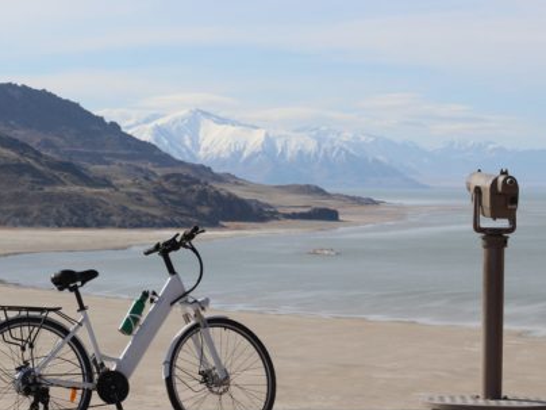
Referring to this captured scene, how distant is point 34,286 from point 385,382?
25654 mm

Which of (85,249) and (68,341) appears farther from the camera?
(85,249)

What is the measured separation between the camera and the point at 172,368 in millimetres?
8787

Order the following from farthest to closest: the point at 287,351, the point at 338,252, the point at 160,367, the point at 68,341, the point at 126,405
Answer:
the point at 338,252, the point at 287,351, the point at 160,367, the point at 126,405, the point at 68,341

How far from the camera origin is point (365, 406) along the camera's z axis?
1819 cm

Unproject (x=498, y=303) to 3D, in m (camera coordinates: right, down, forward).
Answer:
(1.50, 0.66, 9.18)

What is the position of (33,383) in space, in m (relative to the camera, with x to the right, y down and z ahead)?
(-1.51, 1.12, 8.57)

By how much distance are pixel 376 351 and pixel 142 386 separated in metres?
7.61

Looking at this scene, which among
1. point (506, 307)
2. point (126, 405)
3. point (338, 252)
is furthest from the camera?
point (338, 252)

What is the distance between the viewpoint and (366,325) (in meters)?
32.1

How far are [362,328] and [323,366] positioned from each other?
26.3ft

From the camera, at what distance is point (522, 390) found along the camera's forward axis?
20.5 metres

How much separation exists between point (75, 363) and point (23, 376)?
34 cm

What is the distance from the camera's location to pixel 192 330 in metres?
8.92

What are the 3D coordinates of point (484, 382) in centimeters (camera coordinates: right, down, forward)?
(141, 118, 917)

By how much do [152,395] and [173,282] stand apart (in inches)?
390

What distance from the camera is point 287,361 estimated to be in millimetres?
23914

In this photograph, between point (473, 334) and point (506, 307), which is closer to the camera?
point (473, 334)

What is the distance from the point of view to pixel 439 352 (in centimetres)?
2598

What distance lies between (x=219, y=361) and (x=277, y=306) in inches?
1152

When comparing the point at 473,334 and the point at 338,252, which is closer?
the point at 473,334

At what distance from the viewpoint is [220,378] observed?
8913 mm

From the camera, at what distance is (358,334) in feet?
96.8
